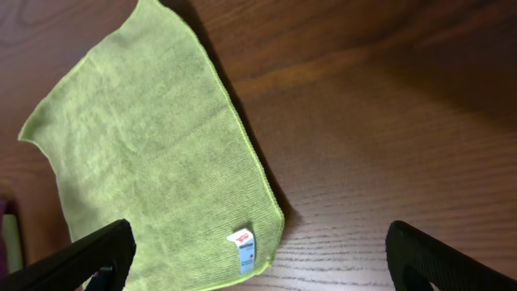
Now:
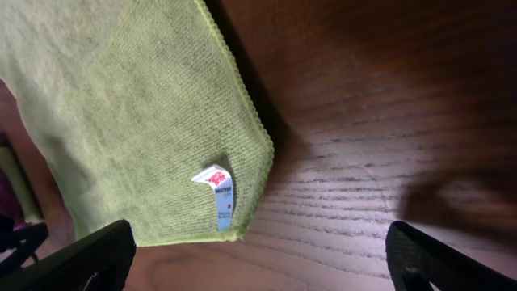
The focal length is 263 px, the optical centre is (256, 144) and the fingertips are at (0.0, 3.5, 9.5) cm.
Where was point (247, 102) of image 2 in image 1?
[270, 192]
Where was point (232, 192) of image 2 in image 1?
[254, 246]
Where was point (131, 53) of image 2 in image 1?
[189, 156]
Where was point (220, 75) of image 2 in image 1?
[252, 176]
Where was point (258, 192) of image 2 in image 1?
[276, 243]
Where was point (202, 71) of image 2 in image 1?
[241, 173]
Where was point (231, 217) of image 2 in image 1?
[253, 263]
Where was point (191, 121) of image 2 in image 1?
[229, 201]
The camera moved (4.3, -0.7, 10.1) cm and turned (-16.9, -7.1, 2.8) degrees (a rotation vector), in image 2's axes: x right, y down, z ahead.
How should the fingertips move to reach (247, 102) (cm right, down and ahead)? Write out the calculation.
Match in image 1: (270, 192)
Lens distortion: small
Corrected for the turn = (270, 192) rotated by (16.9, 7.1, -2.8) degrees = (303, 112)
Shift in x = 303 - 247 = 56 px
Pixels from centre = 303 - 256 = 47 px
Depth = (focal length · move right - pixels from centre · move ahead) / shift = (263 · 4.3 - 47 · 10.1) / 56 = (1130.9 - 474.7) / 56 = 656.2 / 56 = 11.7 cm
Right of the camera = (x - centre x) · depth / focal length = (247 - 256) · 11.7 / 263 = -0.4 cm
Down from the camera = (y - centre y) · depth / focal length = (102 - 144) · 11.7 / 263 = -1.9 cm
Offset = (right, down, depth) - fingertips = (-0.4, -1.9, 11.7) - (0.0, 3.5, 9.5) = (-0.4, -5.4, 2.2) cm
Would the fingertips close on that exact spot? no
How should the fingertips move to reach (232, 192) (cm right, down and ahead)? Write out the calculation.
Match in image 1: (254, 246)
Lens distortion: small
Corrected for the turn = (254, 246) rotated by (16.9, 7.1, -2.8) degrees = (289, 163)
Shift in x = 289 - 232 = 57 px
Pixels from centre = 289 - 256 = 33 px
Depth = (focal length · move right - pixels from centre · move ahead) / shift = (263 · 4.3 - 33 · 10.1) / 57 = (1130.9 - 333.3) / 57 = 797.6 / 57 = 14.0 cm
Right of the camera = (x - centre x) · depth / focal length = (232 - 256) · 14.0 / 263 = -1.3 cm
Down from the camera = (y - centre y) · depth / focal length = (192 - 144) · 14.0 / 263 = 2.6 cm
Offset = (right, down, depth) - fingertips = (-1.3, 2.6, 14.0) - (0.0, 3.5, 9.5) = (-1.3, -0.9, 4.5) cm
Would the fingertips close on that exact spot? no
